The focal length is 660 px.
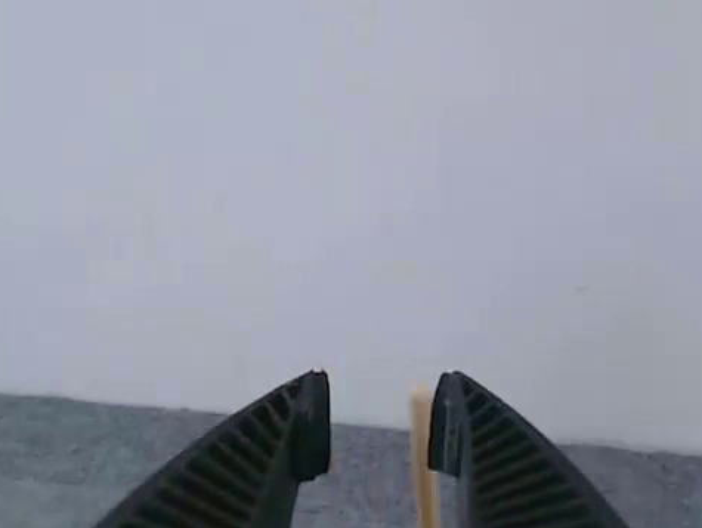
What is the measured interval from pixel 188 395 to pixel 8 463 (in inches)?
5.16

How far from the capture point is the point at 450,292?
1.486 feet

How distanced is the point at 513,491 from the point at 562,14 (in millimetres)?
328

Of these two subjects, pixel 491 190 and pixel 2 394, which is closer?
pixel 491 190

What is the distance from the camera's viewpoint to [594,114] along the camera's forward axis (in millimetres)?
380

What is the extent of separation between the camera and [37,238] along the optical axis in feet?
1.610

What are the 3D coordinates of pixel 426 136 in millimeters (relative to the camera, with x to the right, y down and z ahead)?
(46, -77, 403)

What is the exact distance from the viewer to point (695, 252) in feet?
1.341

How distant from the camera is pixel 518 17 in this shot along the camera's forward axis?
0.363m

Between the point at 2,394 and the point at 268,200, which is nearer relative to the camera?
the point at 268,200

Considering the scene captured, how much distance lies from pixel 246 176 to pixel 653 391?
31.9cm

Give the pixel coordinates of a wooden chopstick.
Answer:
[424, 497]

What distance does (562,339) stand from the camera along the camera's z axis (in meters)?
0.456

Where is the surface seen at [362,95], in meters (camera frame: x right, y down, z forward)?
(0.007, -0.101, 0.398)

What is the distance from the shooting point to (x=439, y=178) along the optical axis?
16.31 inches

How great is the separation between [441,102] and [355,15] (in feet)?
0.227

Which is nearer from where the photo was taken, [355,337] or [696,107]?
[696,107]

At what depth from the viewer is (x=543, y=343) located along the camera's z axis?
1.512ft
